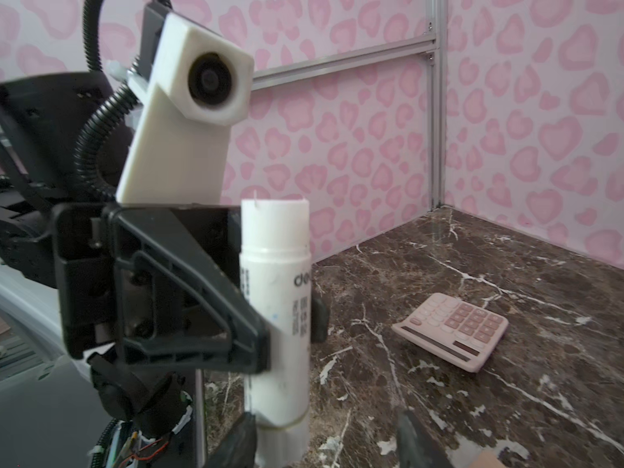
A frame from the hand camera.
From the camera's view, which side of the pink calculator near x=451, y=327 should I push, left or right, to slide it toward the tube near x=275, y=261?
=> Right.
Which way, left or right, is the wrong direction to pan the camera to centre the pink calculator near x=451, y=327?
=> Left.
